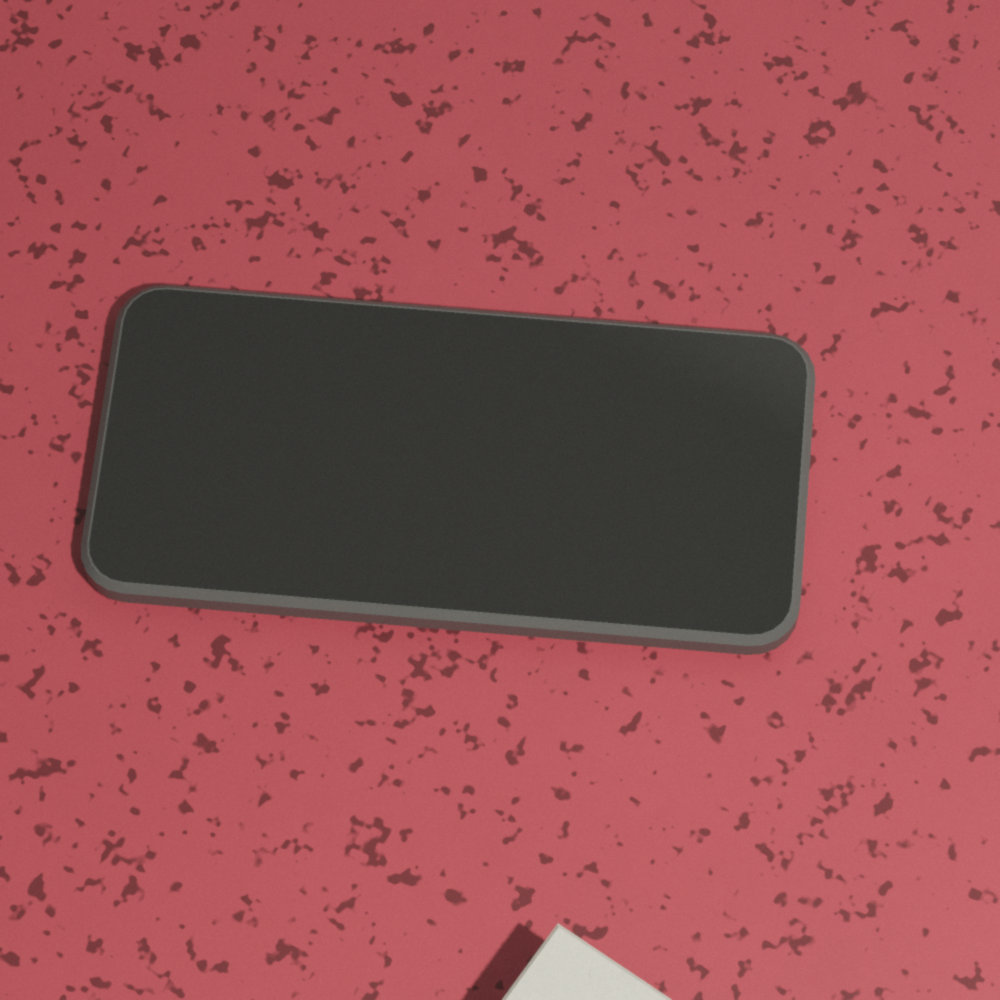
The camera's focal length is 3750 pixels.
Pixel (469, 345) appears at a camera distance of 81.9 centimeters.
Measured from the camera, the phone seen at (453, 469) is 80.7 centimeters away.
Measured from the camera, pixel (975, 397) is 82.2 centimeters away.
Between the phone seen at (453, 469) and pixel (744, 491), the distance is 6.3 centimeters.
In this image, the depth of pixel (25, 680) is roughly 79.6 centimeters.
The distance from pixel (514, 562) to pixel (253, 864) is 8.5 centimeters.
